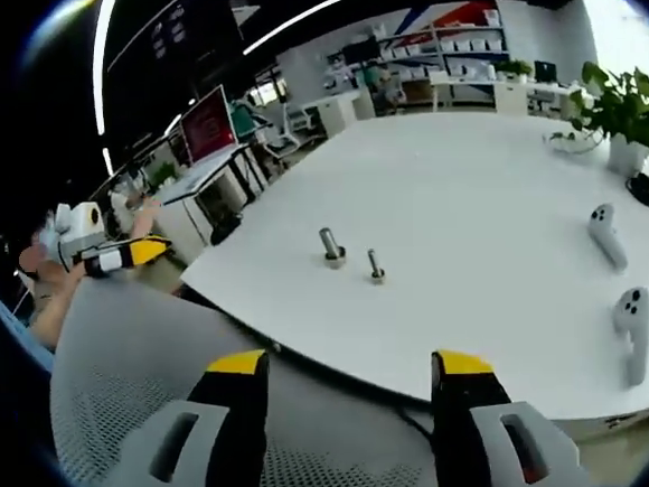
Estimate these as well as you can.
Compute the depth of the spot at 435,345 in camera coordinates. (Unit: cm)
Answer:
Roughly 23 centimetres.
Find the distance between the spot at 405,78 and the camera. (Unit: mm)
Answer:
Roughly 4058 millimetres.
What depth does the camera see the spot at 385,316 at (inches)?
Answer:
Roughly 11 inches.
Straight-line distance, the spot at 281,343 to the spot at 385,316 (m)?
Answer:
Roughly 0.15 metres.
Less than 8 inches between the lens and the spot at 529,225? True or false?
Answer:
False.
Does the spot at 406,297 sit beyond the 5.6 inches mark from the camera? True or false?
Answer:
True.
